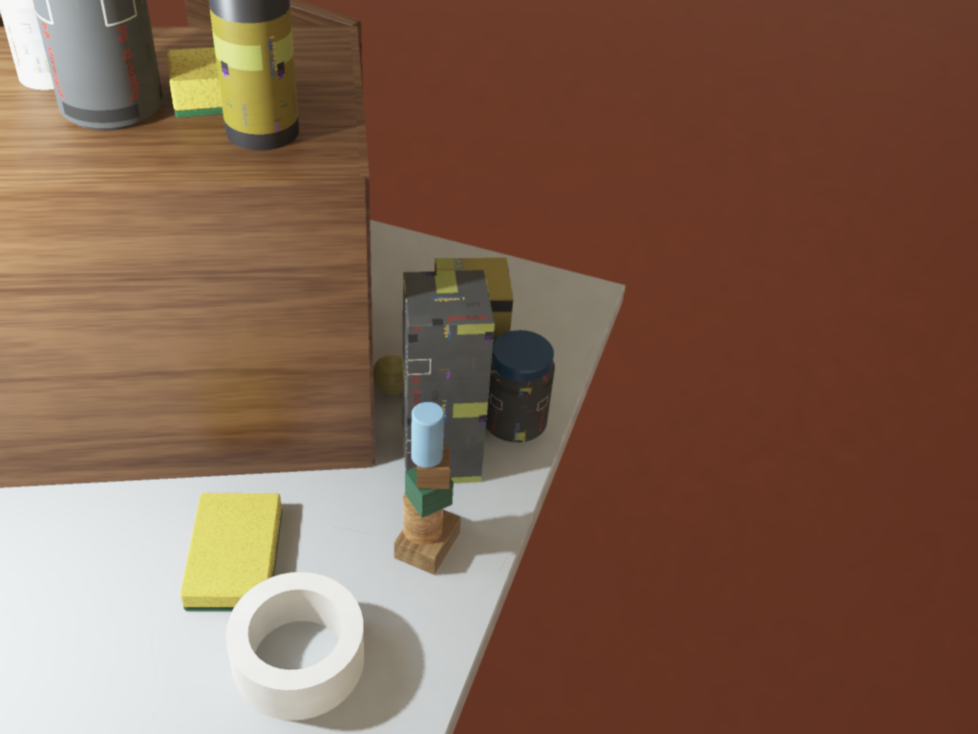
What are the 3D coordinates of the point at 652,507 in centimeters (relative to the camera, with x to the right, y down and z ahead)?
(31.2, 26.6, 203.0)

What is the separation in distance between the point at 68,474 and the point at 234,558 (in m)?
0.200

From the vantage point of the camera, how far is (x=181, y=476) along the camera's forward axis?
3.394 feet

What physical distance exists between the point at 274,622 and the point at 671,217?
201.2 cm

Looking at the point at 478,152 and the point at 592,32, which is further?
the point at 592,32

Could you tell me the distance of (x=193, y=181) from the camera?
81.2cm

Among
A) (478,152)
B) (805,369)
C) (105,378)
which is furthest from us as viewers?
(478,152)

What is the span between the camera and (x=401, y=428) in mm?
1101

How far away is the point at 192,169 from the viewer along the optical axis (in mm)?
823

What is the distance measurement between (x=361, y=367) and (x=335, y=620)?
223mm

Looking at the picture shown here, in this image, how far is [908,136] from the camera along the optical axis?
3086 millimetres

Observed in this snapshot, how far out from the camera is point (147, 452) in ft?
3.299

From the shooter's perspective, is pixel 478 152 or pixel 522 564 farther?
pixel 478 152

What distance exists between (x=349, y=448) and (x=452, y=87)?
2280 mm

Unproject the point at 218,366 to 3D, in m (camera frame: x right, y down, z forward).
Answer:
(-0.239, 0.000, 0.941)

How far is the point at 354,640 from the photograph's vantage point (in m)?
0.864

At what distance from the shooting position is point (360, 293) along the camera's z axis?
2.967 feet
